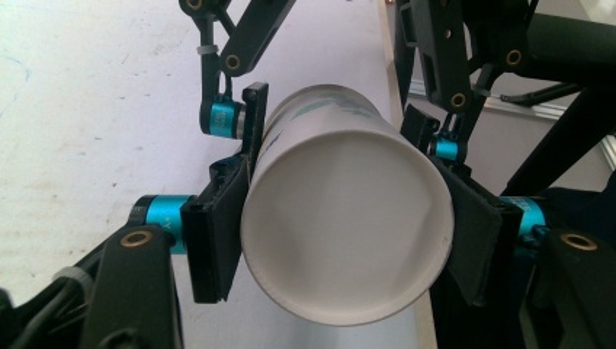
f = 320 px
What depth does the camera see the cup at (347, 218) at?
Roughly 8.1 centimetres.
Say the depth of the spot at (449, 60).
Roughly 11.3 centimetres.
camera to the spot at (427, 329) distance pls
Roughly 18.2 centimetres.
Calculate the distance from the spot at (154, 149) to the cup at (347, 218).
Roughly 19.5 centimetres.
